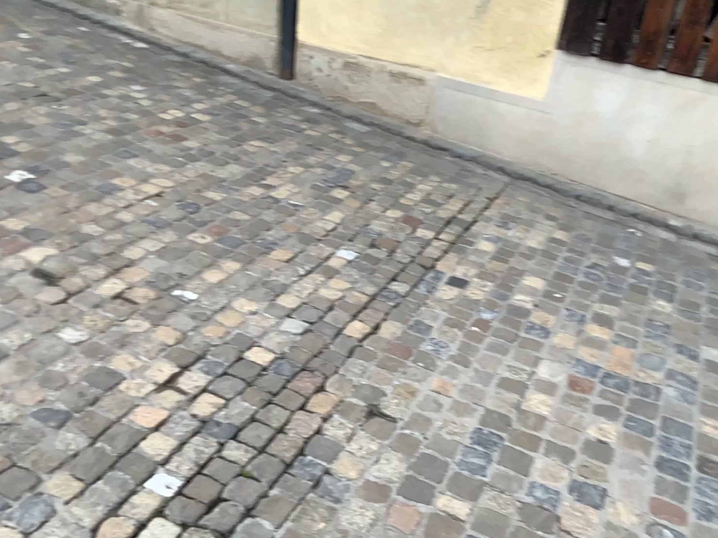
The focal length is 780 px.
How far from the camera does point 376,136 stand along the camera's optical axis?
14.9 feet

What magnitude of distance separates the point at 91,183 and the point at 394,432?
180cm

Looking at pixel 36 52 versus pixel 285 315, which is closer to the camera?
pixel 285 315

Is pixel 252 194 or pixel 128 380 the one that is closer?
pixel 128 380

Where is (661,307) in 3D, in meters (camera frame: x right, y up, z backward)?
(1.24, -0.16, -3.16)

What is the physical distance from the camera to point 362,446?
2.10 m

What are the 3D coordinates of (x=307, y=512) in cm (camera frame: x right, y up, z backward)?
(-13, -59, -185)

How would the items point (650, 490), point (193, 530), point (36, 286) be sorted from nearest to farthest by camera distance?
point (193, 530) → point (650, 490) → point (36, 286)

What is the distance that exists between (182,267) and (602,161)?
96.6 inches

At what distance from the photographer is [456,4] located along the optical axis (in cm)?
429

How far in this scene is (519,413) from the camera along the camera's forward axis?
2346 millimetres

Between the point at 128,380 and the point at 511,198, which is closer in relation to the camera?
the point at 128,380

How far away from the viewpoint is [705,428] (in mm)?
2417

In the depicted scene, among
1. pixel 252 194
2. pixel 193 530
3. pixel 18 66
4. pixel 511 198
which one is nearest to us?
pixel 193 530

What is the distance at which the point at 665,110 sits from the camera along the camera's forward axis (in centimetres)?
393

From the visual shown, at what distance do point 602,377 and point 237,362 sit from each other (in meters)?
1.22

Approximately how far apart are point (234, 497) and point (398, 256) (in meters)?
1.52

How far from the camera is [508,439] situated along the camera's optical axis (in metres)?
2.23

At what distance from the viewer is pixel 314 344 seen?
2.50 metres

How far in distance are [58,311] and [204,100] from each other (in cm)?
246

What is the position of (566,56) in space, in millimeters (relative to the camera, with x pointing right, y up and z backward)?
(1090, 1119, -4088)

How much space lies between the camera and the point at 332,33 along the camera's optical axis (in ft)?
15.6

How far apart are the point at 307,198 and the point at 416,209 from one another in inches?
20.6
